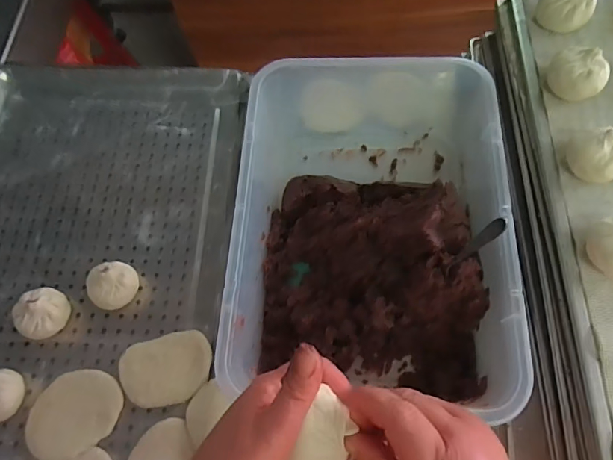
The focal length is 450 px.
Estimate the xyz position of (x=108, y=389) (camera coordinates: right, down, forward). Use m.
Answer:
(-0.221, 0.179, 0.512)

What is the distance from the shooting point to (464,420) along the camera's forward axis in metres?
0.238

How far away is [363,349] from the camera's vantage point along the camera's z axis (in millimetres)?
495

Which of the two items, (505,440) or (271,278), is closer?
(505,440)

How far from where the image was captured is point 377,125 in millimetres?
628

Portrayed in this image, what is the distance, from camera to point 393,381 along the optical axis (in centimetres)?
49.7

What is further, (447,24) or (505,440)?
(447,24)

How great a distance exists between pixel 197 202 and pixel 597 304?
474 millimetres

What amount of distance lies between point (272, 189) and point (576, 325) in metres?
0.373

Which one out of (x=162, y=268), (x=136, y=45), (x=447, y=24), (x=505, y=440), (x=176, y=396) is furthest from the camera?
(x=136, y=45)

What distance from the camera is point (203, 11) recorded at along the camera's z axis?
1130 millimetres

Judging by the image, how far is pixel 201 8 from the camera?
44.30 inches

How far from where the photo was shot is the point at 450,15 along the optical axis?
1151 mm

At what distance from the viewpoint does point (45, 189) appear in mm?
627

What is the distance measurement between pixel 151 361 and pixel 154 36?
6.306 feet

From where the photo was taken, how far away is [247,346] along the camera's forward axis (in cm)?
45.3

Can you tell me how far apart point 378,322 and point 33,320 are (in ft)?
1.250

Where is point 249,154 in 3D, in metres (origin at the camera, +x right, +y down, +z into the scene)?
(-0.061, -0.082, 0.487)

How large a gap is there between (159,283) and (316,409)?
0.362 m

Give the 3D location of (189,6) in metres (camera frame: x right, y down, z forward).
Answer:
(-0.287, -0.549, 1.116)

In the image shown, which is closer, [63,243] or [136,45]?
[63,243]

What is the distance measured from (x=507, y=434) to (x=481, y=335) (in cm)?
9.6

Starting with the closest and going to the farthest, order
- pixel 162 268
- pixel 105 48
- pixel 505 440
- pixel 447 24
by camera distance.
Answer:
pixel 505 440
pixel 162 268
pixel 447 24
pixel 105 48
